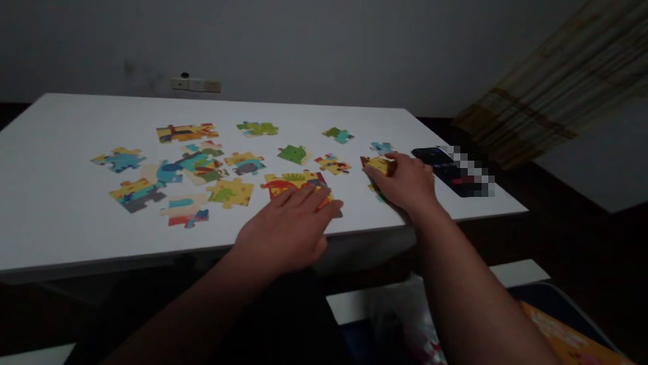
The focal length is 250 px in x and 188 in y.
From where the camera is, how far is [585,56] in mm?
1401

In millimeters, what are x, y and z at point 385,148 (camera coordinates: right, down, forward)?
(134, -101, 577)

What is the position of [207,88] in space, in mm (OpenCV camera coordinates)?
(-633, -668, 1219)

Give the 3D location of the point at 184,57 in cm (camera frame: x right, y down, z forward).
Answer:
(-71.1, -83.1, 109.2)

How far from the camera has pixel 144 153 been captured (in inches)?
15.18

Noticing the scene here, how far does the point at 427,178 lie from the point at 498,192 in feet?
0.632

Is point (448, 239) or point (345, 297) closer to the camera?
point (448, 239)

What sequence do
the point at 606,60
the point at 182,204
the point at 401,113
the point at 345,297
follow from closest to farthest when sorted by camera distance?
the point at 182,204 → the point at 345,297 → the point at 401,113 → the point at 606,60

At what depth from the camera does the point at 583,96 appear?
1490 millimetres

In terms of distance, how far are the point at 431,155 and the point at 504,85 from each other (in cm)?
166.0

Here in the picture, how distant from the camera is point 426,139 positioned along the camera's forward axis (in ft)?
2.102

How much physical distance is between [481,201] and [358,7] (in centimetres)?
175.0

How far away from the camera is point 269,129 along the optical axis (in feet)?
1.698

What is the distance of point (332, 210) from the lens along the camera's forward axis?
38.1 centimetres

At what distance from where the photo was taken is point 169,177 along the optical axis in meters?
0.369

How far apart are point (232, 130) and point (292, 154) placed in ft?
0.474

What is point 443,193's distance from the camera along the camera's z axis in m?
0.549

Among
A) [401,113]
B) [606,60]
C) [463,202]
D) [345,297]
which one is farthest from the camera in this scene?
[606,60]

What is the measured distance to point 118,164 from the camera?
0.357m

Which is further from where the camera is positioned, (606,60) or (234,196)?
(606,60)

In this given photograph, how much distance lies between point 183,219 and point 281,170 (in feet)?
0.602

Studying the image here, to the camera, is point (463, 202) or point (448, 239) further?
point (463, 202)

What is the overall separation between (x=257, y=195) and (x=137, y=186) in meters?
0.174
